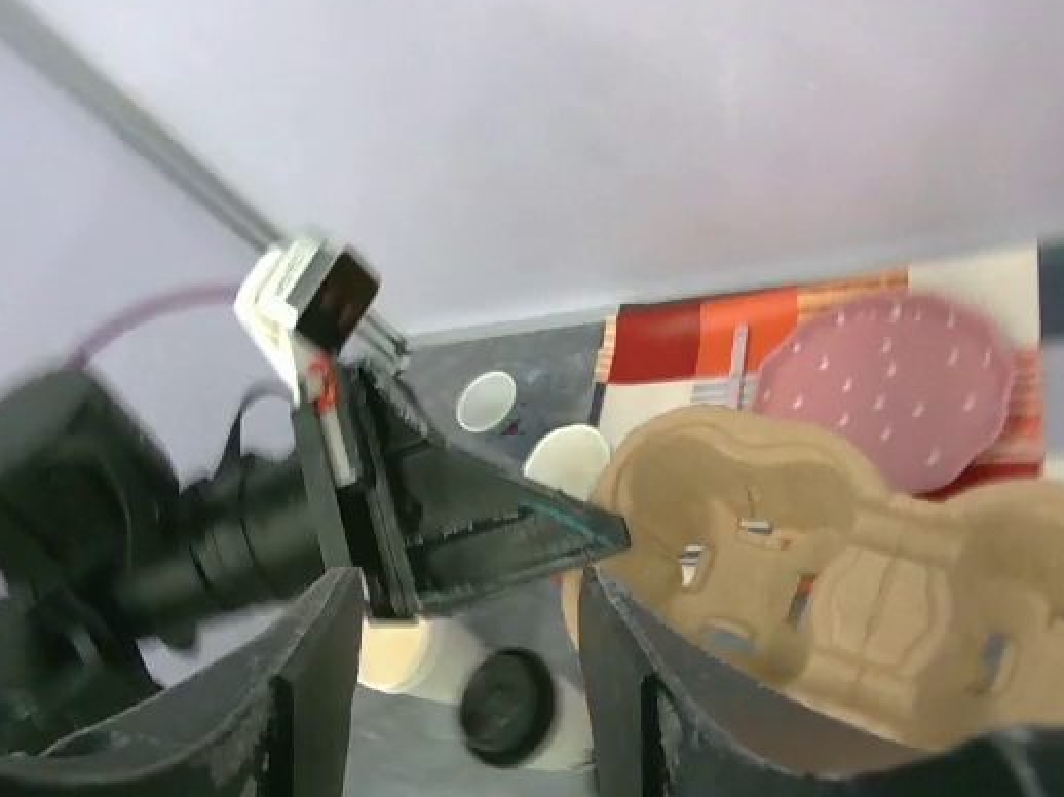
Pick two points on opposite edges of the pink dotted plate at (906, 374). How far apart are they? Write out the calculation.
Real size ≈ 18.8 cm
Edge pixels: (801, 323), (998, 435)
Size in the image = √((998 − 801)² + (435 − 323)²) = 227 px
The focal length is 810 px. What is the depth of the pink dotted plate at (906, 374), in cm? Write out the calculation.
Distance = focal length × real size / size in the image = 810 × 18.8 / 227 = 67.1 cm
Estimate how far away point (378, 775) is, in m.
0.776
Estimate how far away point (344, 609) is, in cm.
12.6
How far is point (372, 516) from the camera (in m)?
0.299
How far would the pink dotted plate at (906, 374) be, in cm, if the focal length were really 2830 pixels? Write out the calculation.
Distance = focal length × real size / size in the image = 2830 × 18.8 / 227 = 234.4 cm
